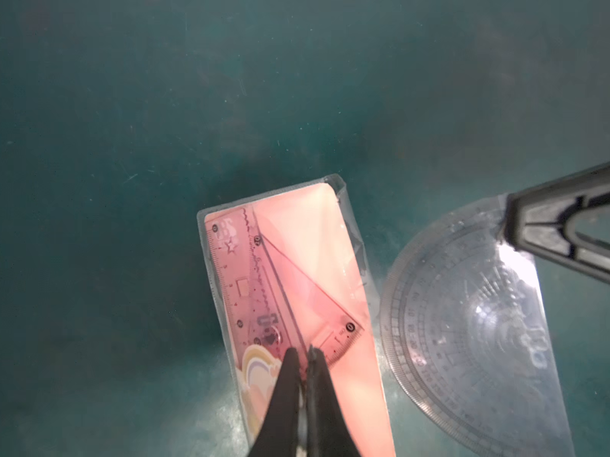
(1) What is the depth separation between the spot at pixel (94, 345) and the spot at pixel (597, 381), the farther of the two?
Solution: ~6.1 centimetres.
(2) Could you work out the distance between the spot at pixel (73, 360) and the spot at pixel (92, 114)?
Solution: ~12.2 centimetres.
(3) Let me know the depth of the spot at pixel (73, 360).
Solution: ~12.8 centimetres.
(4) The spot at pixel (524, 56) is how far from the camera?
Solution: ~20.9 centimetres.
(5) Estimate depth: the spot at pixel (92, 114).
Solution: ~14.0 centimetres.
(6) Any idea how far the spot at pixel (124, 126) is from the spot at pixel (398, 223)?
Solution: ~17.4 centimetres.
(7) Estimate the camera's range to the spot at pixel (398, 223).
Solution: ~17.1 centimetres.
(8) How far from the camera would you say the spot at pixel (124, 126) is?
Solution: ~14.2 centimetres.
